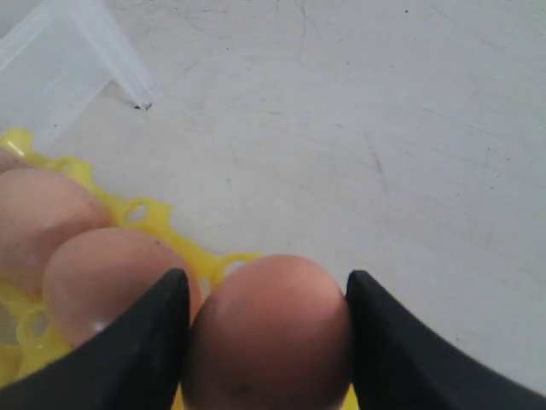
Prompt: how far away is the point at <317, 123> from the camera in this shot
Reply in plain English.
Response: From the viewpoint of this photo, the point at <317, 123> is 0.224 meters away.

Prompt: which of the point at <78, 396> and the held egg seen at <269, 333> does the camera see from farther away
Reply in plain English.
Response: Given the point at <78, 396> and the held egg seen at <269, 333>, the farther one from the lens is the held egg seen at <269, 333>.

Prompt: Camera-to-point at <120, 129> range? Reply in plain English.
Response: In this image, the depth of the point at <120, 129> is roughly 0.251 meters.

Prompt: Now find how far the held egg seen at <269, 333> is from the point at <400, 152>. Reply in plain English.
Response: The actual distance between the point at <400, 152> and the held egg seen at <269, 333> is close to 0.138 meters.

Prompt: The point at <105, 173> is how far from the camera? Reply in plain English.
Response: In this image, the depth of the point at <105, 173> is roughly 0.234 meters.

